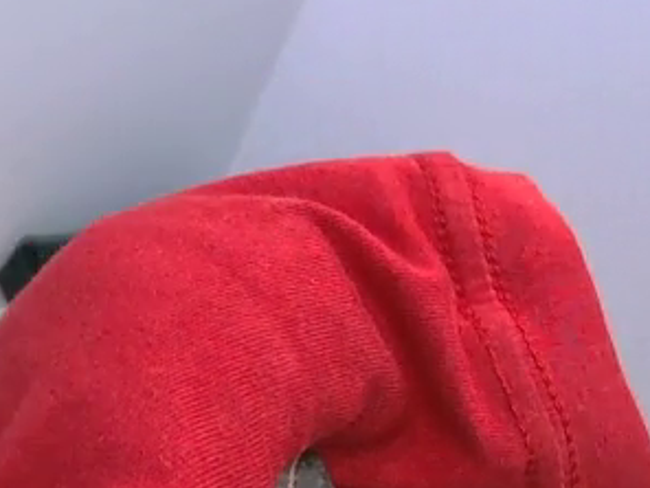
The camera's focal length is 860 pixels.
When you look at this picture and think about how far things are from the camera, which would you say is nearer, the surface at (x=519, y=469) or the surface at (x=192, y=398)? surface at (x=192, y=398)
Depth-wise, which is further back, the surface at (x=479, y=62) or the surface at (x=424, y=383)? surface at (x=479, y=62)
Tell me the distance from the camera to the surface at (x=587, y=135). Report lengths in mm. 761
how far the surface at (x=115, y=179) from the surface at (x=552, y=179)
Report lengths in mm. 405
